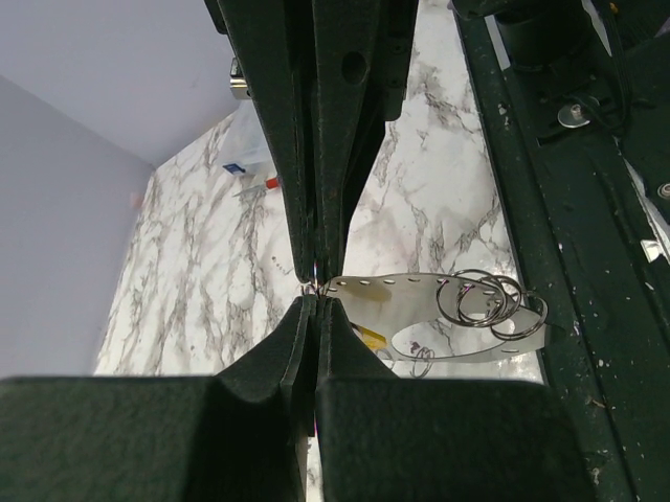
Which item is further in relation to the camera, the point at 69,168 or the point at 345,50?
the point at 69,168

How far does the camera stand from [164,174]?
2.822 feet

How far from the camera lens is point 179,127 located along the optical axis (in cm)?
83.8

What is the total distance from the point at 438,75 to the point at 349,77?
384 mm

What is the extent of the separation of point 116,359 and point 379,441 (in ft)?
2.43

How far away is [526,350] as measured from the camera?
283mm

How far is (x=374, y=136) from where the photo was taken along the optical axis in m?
0.18

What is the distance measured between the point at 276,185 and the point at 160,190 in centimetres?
40.2

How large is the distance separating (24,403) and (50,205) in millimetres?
859

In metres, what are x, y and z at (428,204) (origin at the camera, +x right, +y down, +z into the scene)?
(0.087, -0.050, 0.395)

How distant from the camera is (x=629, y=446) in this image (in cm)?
23.6

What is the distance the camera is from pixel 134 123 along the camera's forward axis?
32.63 inches

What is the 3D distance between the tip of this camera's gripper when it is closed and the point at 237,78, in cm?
11.4

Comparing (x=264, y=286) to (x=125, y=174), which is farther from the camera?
(x=125, y=174)

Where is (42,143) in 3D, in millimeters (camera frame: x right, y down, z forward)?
(-547, -208, 749)

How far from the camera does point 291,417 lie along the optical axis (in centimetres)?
7.4

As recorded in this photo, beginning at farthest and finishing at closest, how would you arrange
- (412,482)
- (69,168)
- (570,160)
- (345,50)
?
(69,168) > (570,160) > (345,50) > (412,482)

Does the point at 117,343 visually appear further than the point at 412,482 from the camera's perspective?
Yes

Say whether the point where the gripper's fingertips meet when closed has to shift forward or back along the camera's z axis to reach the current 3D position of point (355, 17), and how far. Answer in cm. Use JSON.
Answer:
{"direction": "back", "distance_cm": 3.6}

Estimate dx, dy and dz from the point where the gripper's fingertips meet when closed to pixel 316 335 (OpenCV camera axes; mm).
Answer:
(0, 6, -22)

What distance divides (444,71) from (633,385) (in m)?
0.36

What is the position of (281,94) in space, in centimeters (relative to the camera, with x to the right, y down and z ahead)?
(-1.8, -5.0, 12.8)

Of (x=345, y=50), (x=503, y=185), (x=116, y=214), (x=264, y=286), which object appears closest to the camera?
(x=345, y=50)

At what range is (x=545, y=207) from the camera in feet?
1.07

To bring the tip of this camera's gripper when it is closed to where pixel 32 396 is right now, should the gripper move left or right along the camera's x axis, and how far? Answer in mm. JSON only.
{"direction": "left", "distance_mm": 18}

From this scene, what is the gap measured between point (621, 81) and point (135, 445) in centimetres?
40.2

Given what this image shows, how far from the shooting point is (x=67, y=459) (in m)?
0.03
